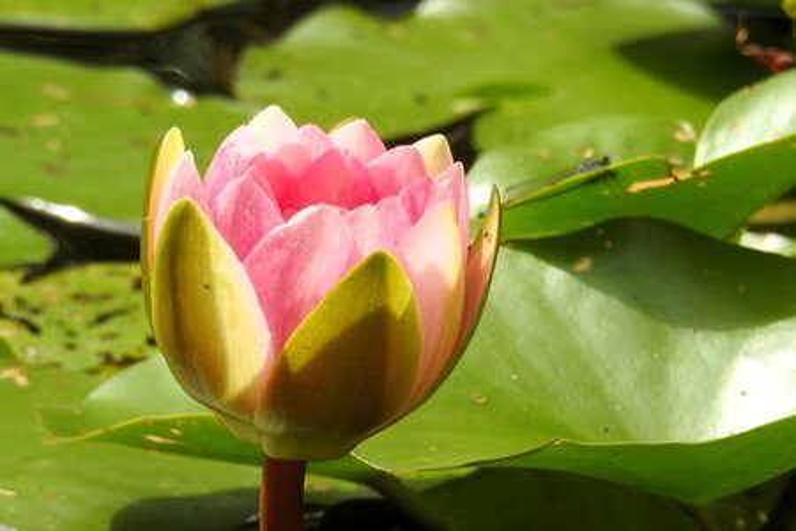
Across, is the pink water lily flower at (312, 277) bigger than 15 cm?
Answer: nope
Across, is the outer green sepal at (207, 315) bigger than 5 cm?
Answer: nope
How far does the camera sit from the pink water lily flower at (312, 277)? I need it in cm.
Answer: 46.1
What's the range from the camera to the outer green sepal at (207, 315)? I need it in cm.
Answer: 46.1
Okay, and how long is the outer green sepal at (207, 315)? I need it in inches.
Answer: 1.9
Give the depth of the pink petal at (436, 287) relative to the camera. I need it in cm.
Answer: 46.4
